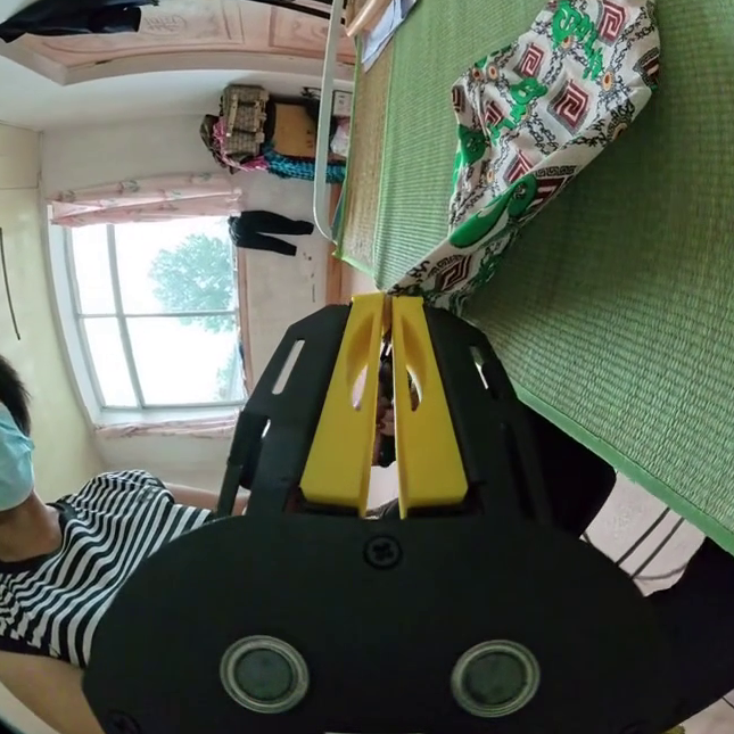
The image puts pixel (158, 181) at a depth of 2.13 m.
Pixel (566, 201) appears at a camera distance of 0.23 m.
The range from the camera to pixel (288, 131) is 1.84 m.
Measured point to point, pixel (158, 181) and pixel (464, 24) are 2.92 m apart.
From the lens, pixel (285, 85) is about 1.54 m away.
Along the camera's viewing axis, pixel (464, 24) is 0.27 m out.
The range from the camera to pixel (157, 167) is 2.08 m.
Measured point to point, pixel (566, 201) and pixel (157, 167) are 3.14 m apart.
